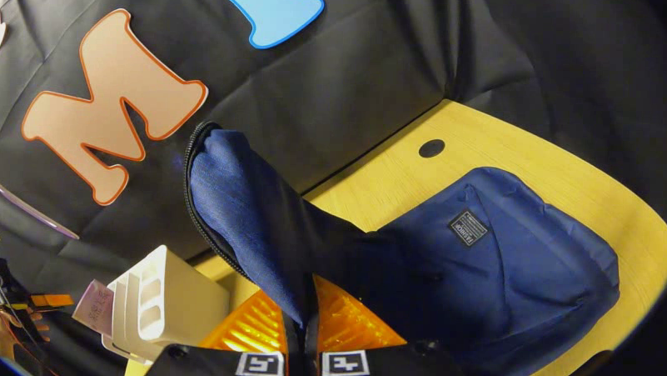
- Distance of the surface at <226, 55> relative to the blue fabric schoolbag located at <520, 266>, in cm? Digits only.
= 54.1
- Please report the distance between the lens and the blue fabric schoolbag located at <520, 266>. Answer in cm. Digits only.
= 22.5
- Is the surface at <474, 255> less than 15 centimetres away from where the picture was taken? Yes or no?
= No
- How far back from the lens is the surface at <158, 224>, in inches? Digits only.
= 20.7
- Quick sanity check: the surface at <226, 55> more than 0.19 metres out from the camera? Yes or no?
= Yes
